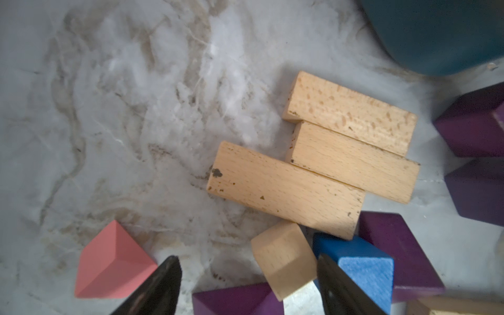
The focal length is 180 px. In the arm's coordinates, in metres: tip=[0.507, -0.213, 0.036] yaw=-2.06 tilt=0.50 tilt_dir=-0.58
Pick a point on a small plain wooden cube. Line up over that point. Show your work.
Small plain wooden cube: at (284, 258)
Going straight down, the gripper lands at: (248, 250)
Error right in the picture: about 0.017 m
Error up in the picture: about 0.004 m
Picture right, in the arm's axes = (cos(yaw), sin(yaw)) = (cos(-2.06), sin(-2.06)) = (-0.470, -0.883)
Picture up, in the arm's axes = (-sin(yaw), cos(yaw)) = (0.883, -0.470)
Move = error right * picture right + error up * picture up = 0.017 * (-0.470, -0.883) + 0.004 * (0.883, -0.470) = (-0.004, -0.017) m
New position = tip + move = (0.507, -0.213) + (-0.004, -0.017) = (0.503, -0.230) m
Length of the move = sqrt((-0.004)^2 + (-0.017)^2) = 0.017 m
Lined up to begin with (within 0.02 m)? 0.017 < 0.02, so yes
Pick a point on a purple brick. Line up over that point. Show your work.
Purple brick: at (237, 300)
Going straight down, the gripper lands at: (248, 250)
Error right in the picture: about -0.007 m
Error up in the picture: about -0.022 m
Picture right, in the arm's axes = (cos(yaw), sin(yaw)) = (cos(-2.06), sin(-2.06)) = (-0.470, -0.883)
Picture up, in the arm's axes = (-sin(yaw), cos(yaw)) = (0.883, -0.470)
Move = error right * picture right + error up * picture up = -0.007 * (-0.470, -0.883) + (-0.022) * (0.883, -0.470) = (-0.016, 0.017) m
New position = tip + move = (0.507, -0.213) + (-0.016, 0.017) = (0.491, -0.196) m
Length of the move = sqrt((-0.016)^2 + 0.017^2) = 0.023 m
Lined up to begin with (within 0.02 m)? 0.023 >= 0.02, so no
